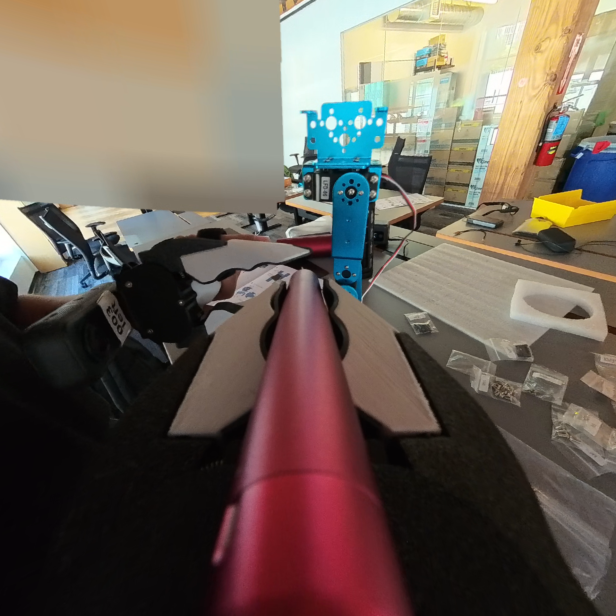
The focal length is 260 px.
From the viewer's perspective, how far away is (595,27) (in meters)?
2.31

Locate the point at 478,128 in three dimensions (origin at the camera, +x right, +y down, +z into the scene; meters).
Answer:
(2.247, -2.361, 3.405)

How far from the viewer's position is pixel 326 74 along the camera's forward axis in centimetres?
478.1

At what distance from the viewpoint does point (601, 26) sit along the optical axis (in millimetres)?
2297

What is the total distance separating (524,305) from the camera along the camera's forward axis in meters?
0.45

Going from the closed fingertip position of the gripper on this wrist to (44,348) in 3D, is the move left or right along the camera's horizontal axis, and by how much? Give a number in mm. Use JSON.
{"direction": "left", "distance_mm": 138}

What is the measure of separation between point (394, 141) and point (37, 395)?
5377mm

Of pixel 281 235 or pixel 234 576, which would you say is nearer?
pixel 234 576

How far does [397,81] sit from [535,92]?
114.15 inches

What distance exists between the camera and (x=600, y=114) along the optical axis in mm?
2917

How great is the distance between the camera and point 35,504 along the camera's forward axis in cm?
19.6

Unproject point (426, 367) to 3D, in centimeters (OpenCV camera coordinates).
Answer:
(3.7, 1.8, 8.0)

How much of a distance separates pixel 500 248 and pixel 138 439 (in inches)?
58.19

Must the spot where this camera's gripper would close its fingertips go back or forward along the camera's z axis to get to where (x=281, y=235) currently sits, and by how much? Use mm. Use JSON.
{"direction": "forward", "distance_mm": 3561}

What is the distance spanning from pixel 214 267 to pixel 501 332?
0.46 m

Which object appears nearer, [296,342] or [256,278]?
[296,342]

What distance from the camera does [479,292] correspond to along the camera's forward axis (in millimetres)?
521

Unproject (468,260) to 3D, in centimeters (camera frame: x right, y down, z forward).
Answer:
(38.5, -11.3, 61.9)

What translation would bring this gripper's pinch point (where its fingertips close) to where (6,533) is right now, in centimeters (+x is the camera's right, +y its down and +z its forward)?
(-20.6, 17.1, 2.6)

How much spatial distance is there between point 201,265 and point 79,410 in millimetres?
175

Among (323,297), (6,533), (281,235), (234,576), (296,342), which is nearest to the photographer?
(234,576)

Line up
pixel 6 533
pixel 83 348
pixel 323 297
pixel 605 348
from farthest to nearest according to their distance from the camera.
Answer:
pixel 605 348 → pixel 6 533 → pixel 83 348 → pixel 323 297

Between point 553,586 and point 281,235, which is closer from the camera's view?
point 553,586

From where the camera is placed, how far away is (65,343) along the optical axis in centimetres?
13.9

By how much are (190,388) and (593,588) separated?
0.36m

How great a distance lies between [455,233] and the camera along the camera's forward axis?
4.498 feet

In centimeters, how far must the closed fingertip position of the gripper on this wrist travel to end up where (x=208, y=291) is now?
12.6
